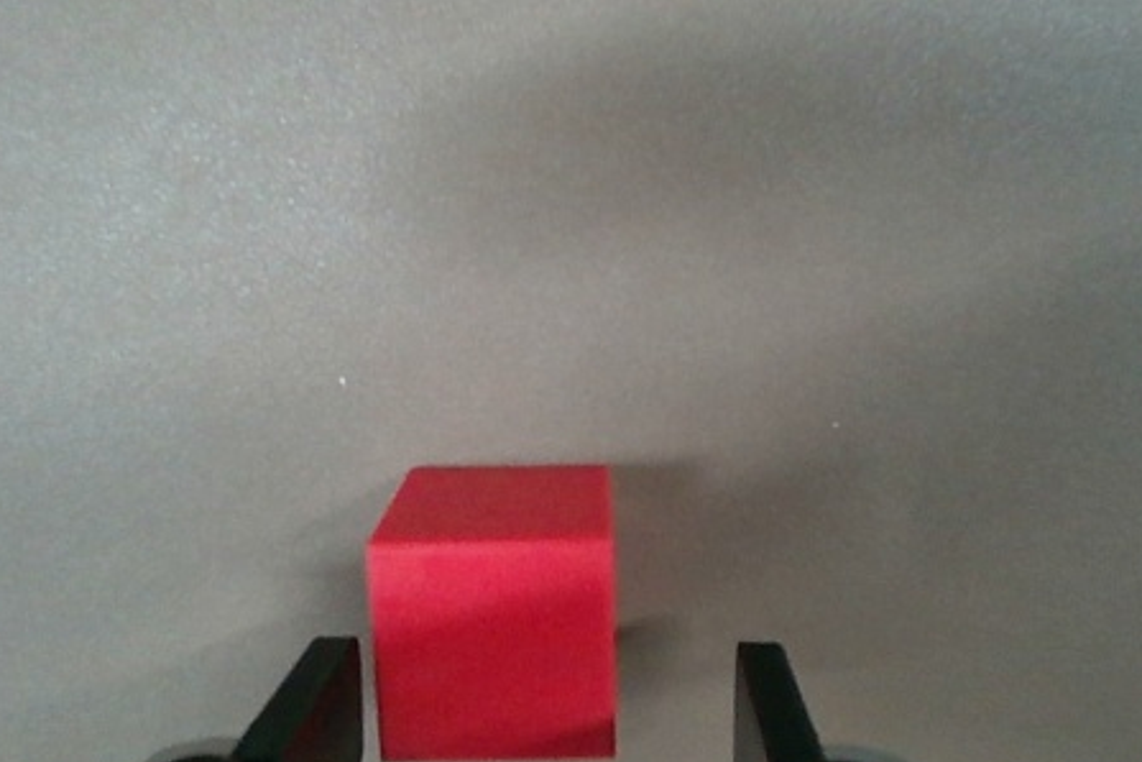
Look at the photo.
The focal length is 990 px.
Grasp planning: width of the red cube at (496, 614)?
3.5 centimetres
